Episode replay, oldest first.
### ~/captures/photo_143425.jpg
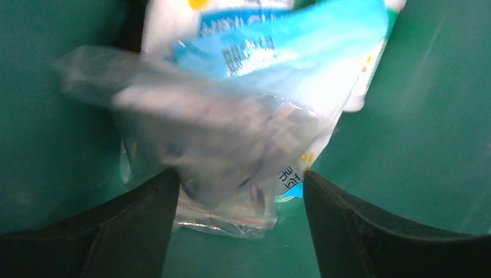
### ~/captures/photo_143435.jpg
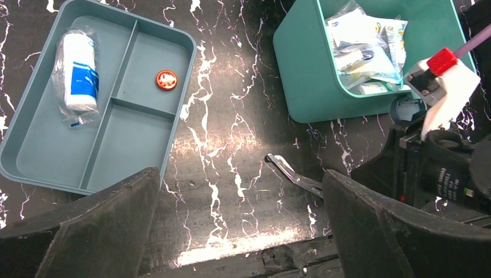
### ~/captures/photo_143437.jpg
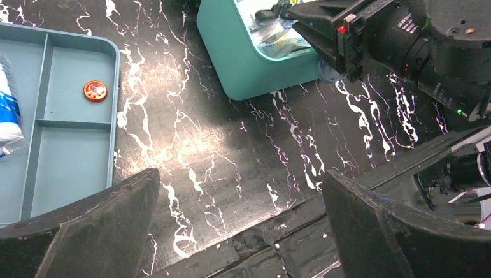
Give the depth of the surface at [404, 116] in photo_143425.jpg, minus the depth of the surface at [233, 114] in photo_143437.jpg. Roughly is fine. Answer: -26 centimeters
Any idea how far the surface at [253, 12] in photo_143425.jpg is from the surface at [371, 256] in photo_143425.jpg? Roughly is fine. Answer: 9 centimeters
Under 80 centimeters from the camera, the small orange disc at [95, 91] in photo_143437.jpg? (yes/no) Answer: Yes
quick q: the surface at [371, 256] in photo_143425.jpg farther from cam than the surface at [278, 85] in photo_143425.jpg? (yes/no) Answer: No
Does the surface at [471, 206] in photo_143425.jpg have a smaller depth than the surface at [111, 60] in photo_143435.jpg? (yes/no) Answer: Yes
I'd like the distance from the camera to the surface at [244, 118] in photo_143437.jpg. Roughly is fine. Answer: 40 centimeters
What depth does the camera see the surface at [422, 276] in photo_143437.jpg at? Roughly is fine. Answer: 7 centimeters
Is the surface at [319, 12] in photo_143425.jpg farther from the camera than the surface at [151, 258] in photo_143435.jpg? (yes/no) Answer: No
